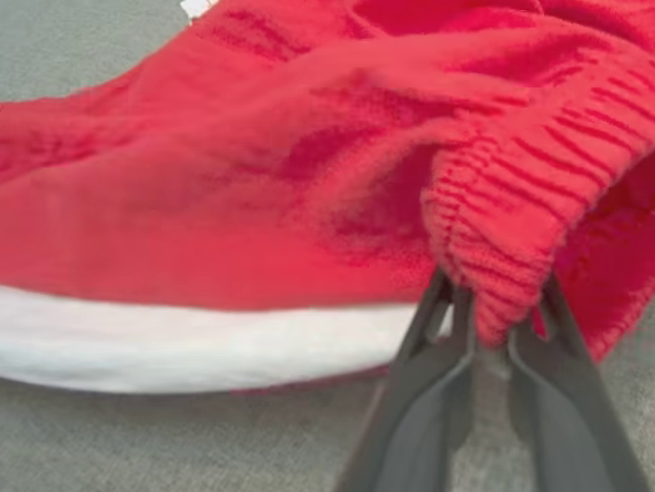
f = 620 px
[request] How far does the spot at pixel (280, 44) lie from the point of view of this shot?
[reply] 21.2 centimetres
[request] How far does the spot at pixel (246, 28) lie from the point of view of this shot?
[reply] 21.9 centimetres
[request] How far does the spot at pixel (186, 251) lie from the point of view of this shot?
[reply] 16.0 centimetres
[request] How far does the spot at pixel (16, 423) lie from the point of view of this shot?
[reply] 20.9 centimetres
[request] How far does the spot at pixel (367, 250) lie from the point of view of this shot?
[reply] 13.8 centimetres
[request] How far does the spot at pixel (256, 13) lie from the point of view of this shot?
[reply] 21.5 centimetres
